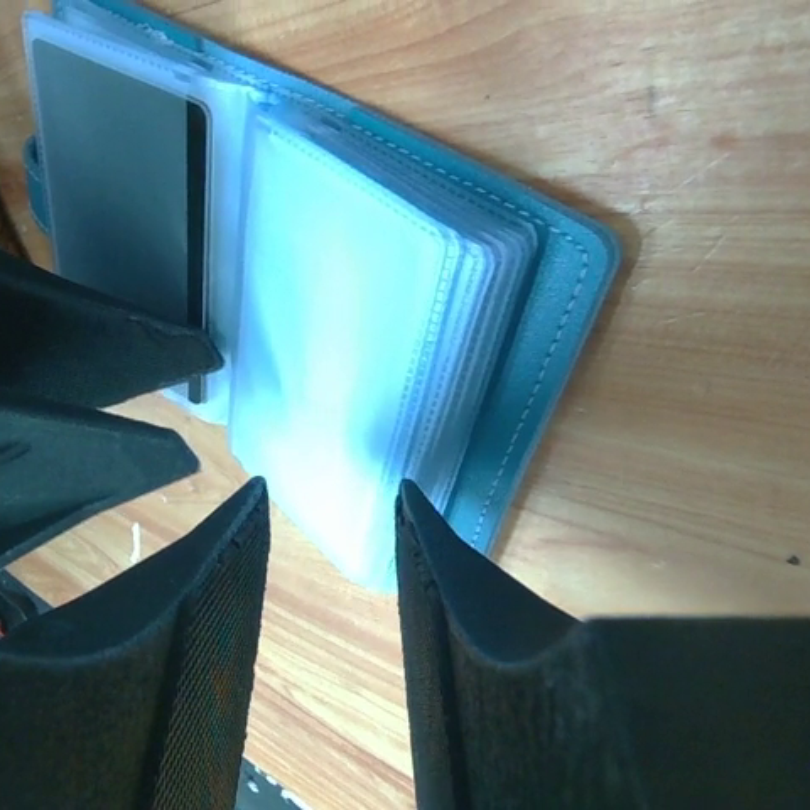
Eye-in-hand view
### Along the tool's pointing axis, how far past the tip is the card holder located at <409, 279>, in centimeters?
1.5cm.

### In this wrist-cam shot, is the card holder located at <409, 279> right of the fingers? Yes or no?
Yes.

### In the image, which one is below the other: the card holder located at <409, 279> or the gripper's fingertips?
The gripper's fingertips.

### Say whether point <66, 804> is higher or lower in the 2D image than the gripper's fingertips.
Lower.

